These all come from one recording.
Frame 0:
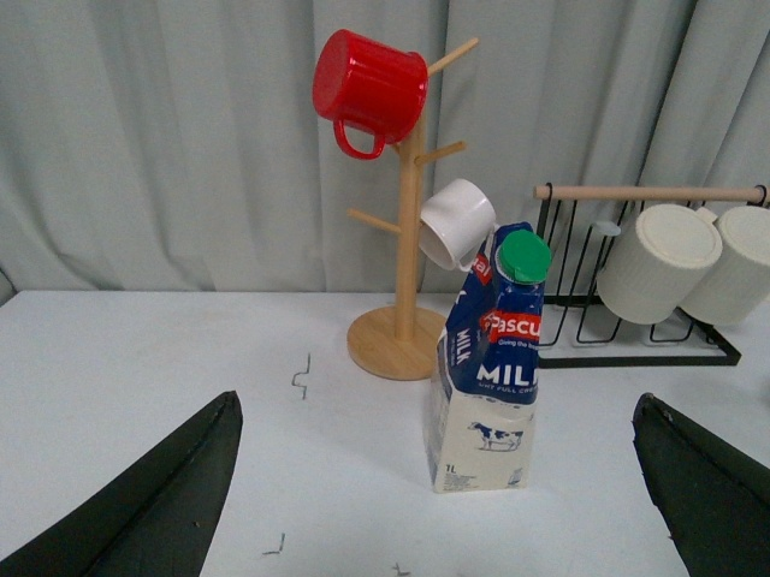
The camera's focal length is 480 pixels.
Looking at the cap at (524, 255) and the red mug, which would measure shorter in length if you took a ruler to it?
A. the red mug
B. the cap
B. the cap
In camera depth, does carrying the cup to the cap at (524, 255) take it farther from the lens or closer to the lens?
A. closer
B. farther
A. closer
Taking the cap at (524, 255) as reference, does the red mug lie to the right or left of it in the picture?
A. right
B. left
B. left
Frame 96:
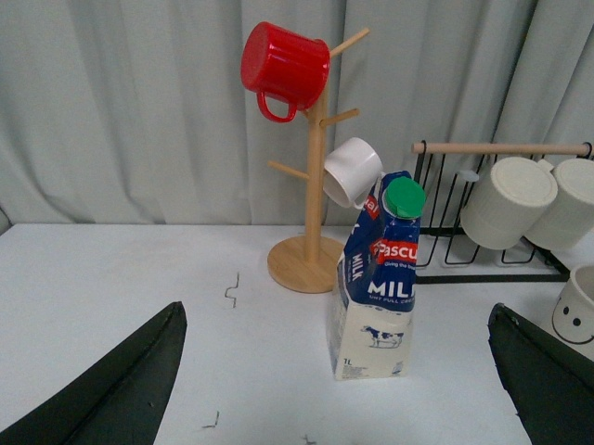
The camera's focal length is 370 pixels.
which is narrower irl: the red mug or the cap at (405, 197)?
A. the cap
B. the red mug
A. the cap
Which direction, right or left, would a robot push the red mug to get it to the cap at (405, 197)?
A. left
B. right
B. right
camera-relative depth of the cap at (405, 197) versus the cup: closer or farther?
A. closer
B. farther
A. closer
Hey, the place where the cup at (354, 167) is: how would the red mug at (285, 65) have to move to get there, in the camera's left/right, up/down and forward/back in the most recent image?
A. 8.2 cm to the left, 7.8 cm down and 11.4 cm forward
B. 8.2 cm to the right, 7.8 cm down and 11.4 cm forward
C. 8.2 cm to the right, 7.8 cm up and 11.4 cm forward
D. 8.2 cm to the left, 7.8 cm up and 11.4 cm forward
B. 8.2 cm to the right, 7.8 cm down and 11.4 cm forward
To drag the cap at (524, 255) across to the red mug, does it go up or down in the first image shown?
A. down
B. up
B. up
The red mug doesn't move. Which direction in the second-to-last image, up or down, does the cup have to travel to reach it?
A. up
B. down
A. up
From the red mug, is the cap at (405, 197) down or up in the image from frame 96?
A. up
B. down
B. down
